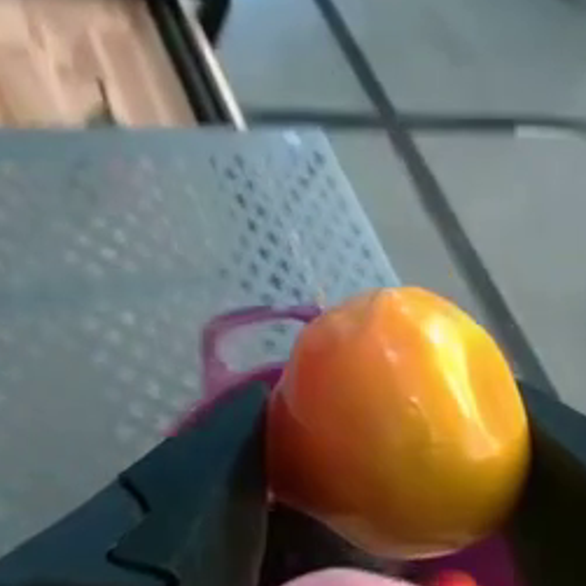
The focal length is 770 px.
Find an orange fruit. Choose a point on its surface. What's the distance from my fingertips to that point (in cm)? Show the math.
Where the fingertips would meet: pixel (397, 422), depth ≈ 10.9 cm
Orange fruit: pixel (398, 428), depth ≈ 8.1 cm
Ahead = object depth − fingertip depth = 8.1 − 10.9 = -2.8 cm
Right of the fingertips ≈ -0.3 cm
Down from the fingertips ≈ -0.4 cm
Distance = √(ahead² + right² + down²) = √((-2.8)² + (-0.3)² + (-0.4)²) = 2.8 cm
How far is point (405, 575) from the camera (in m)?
0.236
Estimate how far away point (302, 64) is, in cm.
210.8
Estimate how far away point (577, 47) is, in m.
2.904
